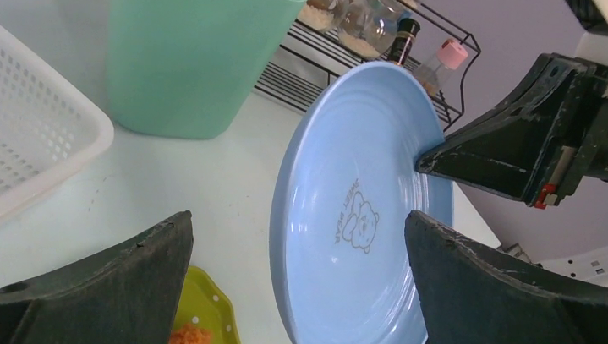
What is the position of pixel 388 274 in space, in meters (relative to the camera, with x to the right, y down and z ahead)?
(0.060, 0.072, 0.257)

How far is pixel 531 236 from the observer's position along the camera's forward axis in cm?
81.1

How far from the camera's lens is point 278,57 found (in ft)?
2.628

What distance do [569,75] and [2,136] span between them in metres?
0.545

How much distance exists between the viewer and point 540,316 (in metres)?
0.064

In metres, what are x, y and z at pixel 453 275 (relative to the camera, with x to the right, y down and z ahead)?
(0.042, 0.029, 0.101)

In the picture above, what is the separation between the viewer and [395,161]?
273 millimetres

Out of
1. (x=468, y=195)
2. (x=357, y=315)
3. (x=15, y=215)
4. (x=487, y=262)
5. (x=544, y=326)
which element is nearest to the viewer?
(x=544, y=326)

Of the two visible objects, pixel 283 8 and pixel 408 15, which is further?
pixel 408 15

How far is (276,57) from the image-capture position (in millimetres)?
798

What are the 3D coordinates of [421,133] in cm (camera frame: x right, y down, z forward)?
(8.9, -2.9, 27.7)

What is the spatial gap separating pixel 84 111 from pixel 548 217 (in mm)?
871

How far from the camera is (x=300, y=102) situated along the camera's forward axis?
29.17 inches

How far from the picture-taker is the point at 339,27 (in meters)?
0.657

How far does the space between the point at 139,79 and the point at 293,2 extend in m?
0.204

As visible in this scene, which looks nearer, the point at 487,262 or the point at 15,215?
the point at 487,262

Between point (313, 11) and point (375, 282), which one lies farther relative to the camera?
point (313, 11)

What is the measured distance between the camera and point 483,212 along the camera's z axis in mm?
880

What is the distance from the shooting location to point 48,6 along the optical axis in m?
0.568

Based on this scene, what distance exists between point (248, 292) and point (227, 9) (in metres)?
0.326

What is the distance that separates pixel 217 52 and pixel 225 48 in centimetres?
1.0

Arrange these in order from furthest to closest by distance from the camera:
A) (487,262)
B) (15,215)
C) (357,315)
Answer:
(15,215), (357,315), (487,262)

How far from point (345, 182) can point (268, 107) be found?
1.593ft
